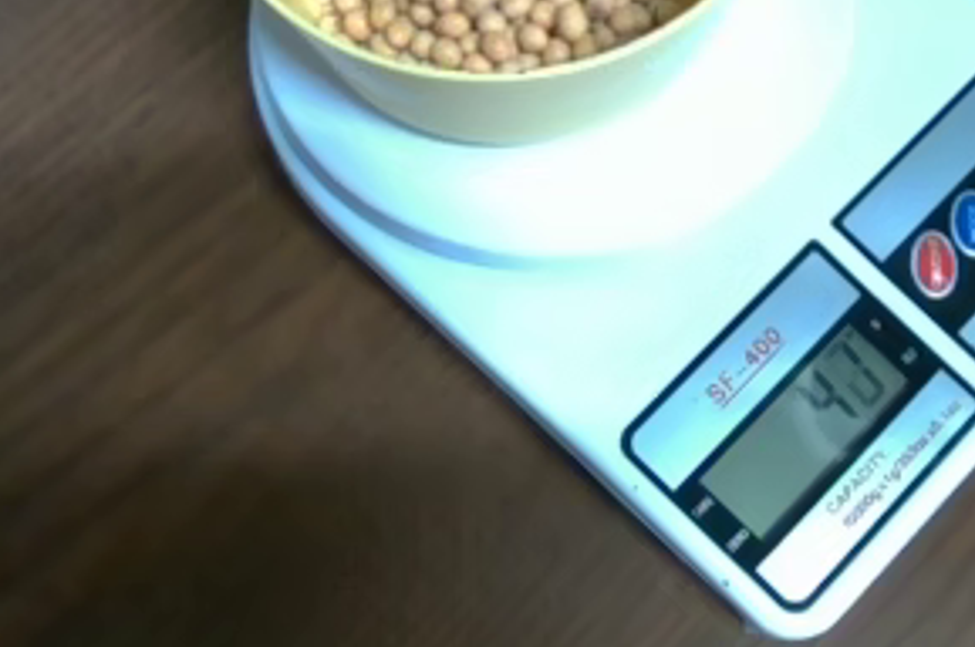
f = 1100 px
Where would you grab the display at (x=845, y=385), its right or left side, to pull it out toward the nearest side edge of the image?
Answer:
Right
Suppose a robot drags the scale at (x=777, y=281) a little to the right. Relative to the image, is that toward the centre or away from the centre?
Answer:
Away from the centre
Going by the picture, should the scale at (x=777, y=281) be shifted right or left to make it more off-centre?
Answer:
Right
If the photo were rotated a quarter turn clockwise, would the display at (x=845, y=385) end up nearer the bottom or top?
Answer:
Bottom
